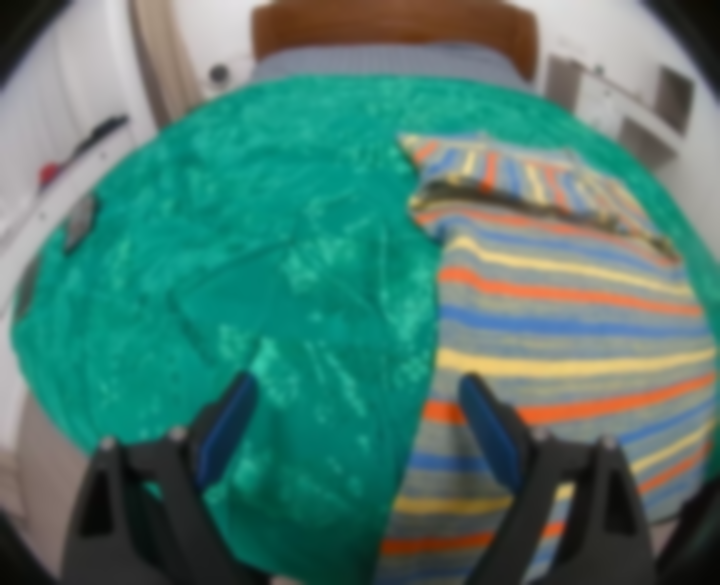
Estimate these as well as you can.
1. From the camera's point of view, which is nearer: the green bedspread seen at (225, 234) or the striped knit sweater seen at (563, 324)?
That's the striped knit sweater.
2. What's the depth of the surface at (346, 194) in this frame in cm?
About 23.5 centimeters.
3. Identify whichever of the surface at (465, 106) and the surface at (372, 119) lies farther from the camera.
The more distant is the surface at (465, 106).
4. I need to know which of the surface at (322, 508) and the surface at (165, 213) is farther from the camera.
It's the surface at (165, 213).
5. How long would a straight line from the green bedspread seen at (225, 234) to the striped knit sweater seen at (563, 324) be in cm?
I'd say 26.9 centimeters.
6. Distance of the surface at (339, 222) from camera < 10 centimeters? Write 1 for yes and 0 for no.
0
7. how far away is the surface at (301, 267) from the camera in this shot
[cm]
18.5 centimeters or so.
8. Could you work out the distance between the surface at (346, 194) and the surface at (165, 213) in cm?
Around 21.6 centimeters.
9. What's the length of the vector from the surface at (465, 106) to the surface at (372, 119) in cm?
Straight line: 24.8 centimeters.
